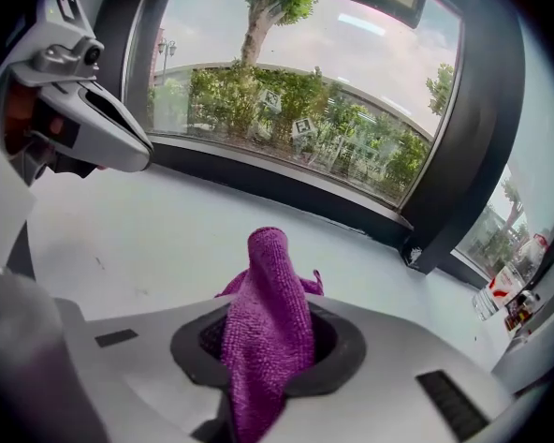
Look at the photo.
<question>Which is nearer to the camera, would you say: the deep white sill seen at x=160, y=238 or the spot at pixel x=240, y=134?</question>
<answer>The deep white sill seen at x=160, y=238</answer>
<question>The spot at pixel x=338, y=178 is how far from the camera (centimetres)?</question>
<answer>Roughly 27.6 cm</answer>
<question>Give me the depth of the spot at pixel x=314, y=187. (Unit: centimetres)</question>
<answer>Roughly 21.1 cm</answer>
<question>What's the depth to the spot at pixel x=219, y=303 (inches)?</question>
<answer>Roughly 3.0 in</answer>
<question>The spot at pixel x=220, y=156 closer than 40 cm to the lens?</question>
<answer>Yes</answer>
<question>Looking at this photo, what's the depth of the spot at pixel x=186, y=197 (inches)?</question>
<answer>Roughly 7.5 in</answer>
